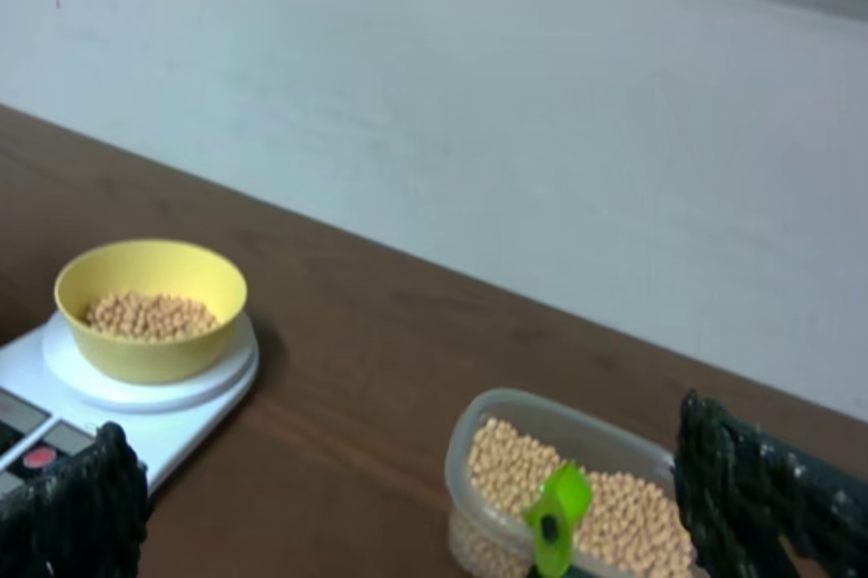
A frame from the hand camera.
viewer distance to the small round pale yellow bowl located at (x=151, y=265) ... 39.8 centimetres.
estimated depth of the scale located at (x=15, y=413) ... 32.1 centimetres.
end effector lateral offset to the scale ... Left: 22.7 centimetres.
